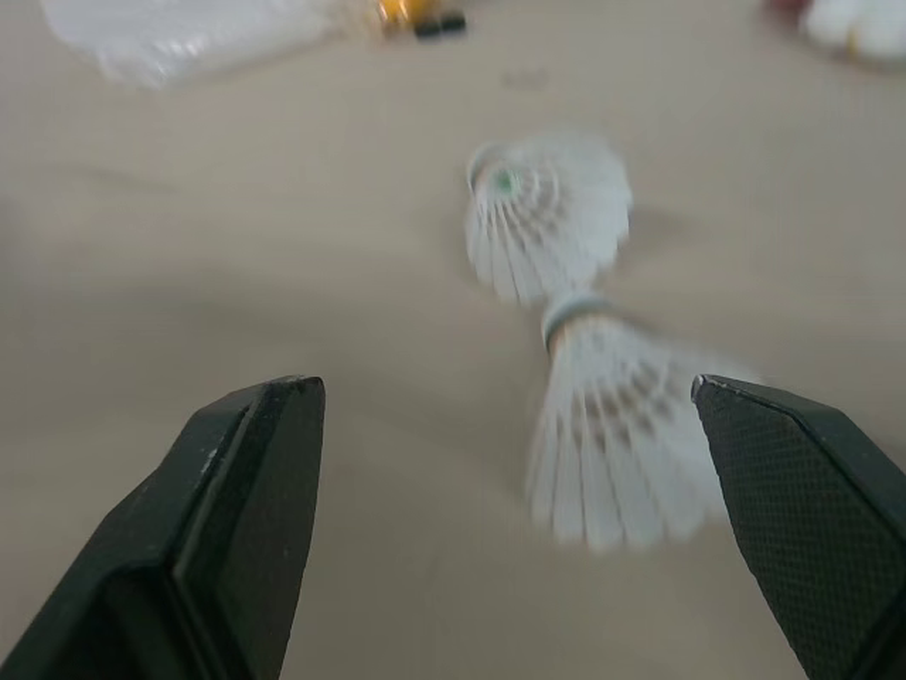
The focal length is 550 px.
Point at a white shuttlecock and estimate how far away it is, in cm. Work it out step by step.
Location: (552, 197)
Endpoints: (466, 232), (632, 201)
Apparent size = sqrt((632 - 466)^2 + (232 - 201)^2) = 169 px
Actual size: about 7.7 cm
Distance = focal length * actual size / apparent size = 550 * 7.7 / 169 = 25.1 cm
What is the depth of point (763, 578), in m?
0.080
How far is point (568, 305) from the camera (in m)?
0.212
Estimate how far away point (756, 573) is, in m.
0.082
